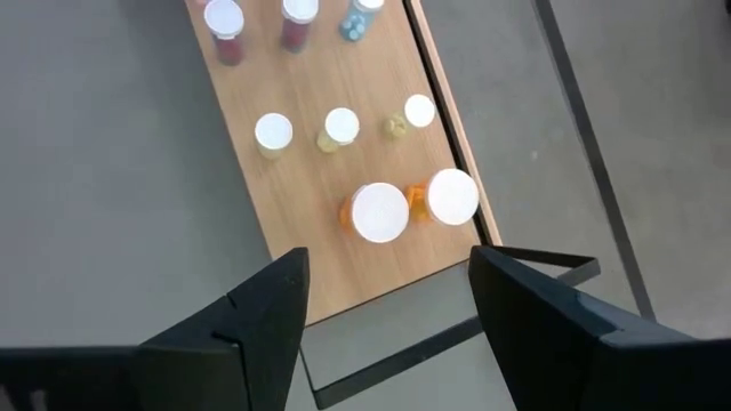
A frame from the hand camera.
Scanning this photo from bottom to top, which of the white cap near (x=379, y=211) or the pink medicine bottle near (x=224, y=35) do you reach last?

The pink medicine bottle

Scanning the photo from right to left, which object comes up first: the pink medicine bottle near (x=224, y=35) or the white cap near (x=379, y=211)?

The white cap

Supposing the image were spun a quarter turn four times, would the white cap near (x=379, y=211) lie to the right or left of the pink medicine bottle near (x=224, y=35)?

Right

